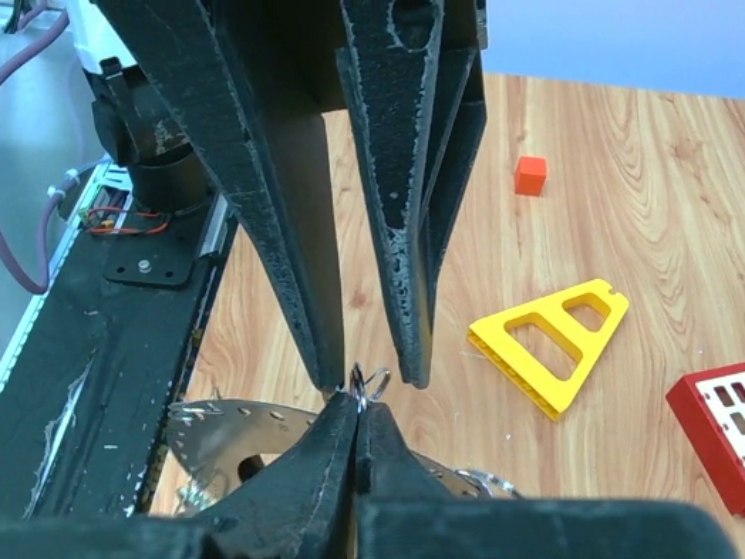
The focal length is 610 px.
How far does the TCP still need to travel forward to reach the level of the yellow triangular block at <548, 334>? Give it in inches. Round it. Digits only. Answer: 9
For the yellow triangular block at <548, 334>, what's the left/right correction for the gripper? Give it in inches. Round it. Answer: right 5
